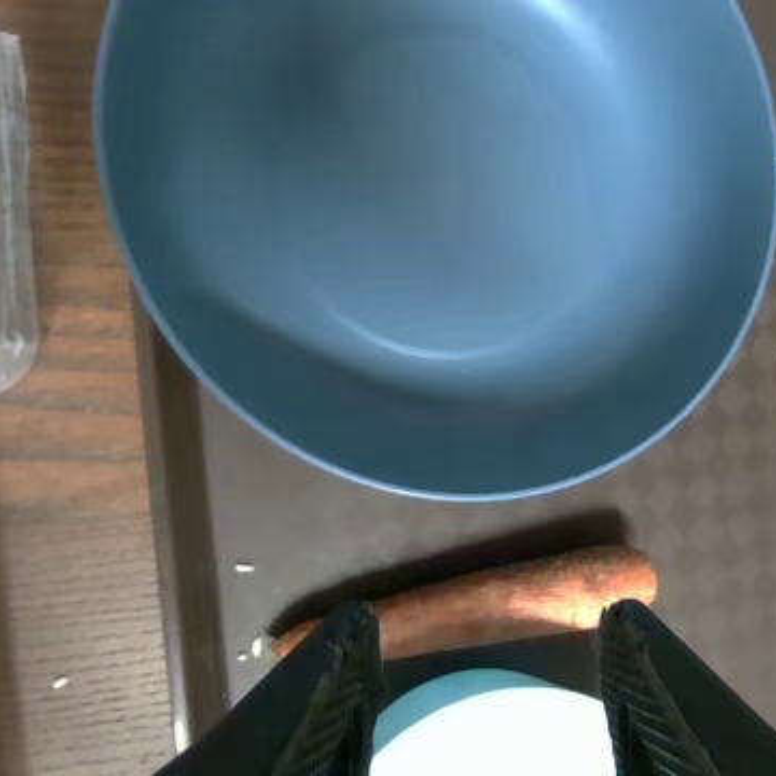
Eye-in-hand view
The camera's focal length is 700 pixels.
the 3d offset from hand to the dark blue bowl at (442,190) in hand frame
I need it in centimetres.
Answer:
left by 1.4 cm, up by 2.7 cm, forward by 17.9 cm
In which direction and by how much should the end effector translate sideways to align with the carrot, in centimetres?
Answer:
right by 2.0 cm
What advance is still needed to bring the fingertips level with the carrot, in centimetres?
Answer:
about 10.5 cm
